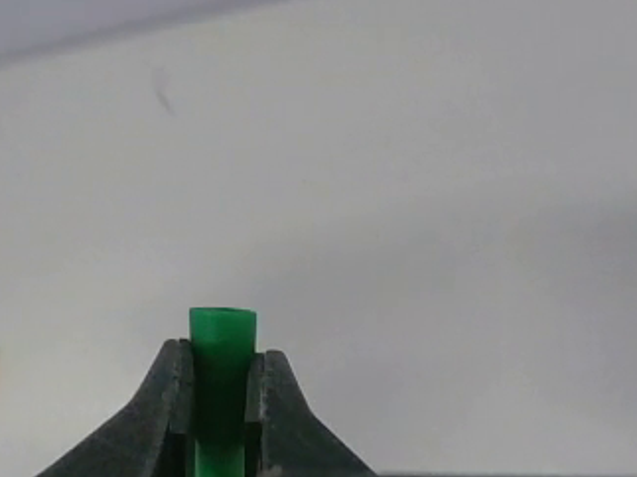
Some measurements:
Q: Can you tell me whether pixel 494,166 or pixel 574,418 is closer to the camera?
A) pixel 494,166 B) pixel 574,418
A: B
Q: Out of pixel 401,286 and pixel 269,56, which is closer in?
A) pixel 401,286 B) pixel 269,56
A: A
Q: Distance of pixel 314,162 relative to pixel 269,56?
A) 9.0 cm B) 4.4 cm C) 2.2 cm
A: A
Q: Tell me the distance from the camera to pixel 314,162.
A) 43.6 cm B) 26.4 cm
A: A
Q: How far does the camera sit from pixel 383,62?
A) 45.1 cm B) 85.5 cm C) 162.0 cm D) 23.8 cm
A: A
Q: does the camera sit more than 90 cm from pixel 142,223
A) No B) Yes
A: A
Q: Please give distance of pixel 383,62 from pixel 142,223.
A) 16.9 cm B) 9.8 cm
A: A
